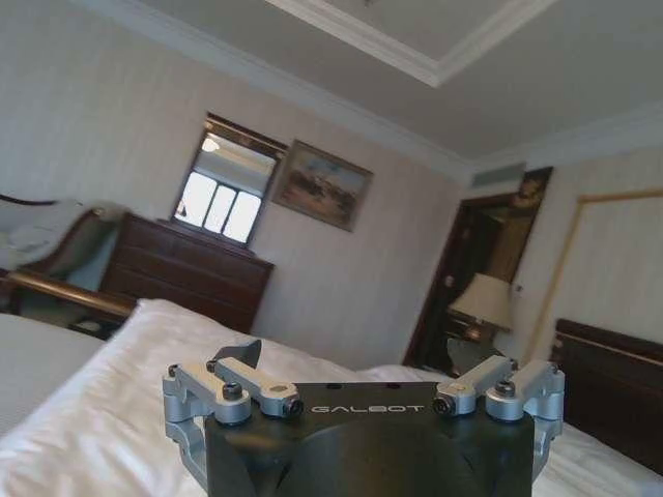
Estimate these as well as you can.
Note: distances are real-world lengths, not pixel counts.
**How distant is pixel (425,324) from pixel (181,151)?**
2.73 metres

**What distance separates pixel (6,137) from the camera?**
3.16 metres

**From the viewpoint of this shot, is pixel (181,151) under 1.7 metres away?**
No

**Guess how far pixel (266,240) is from the lens.**
3.69 metres

**Camera-wise, pixel (425,324) or pixel (358,45), which is closer?**
Pixel (358,45)

**How far into the scene is pixel (6,244), counting from the camera?**
2.66 metres

**At what distance from the camera does pixel (634,377) appear?**
1.89 metres

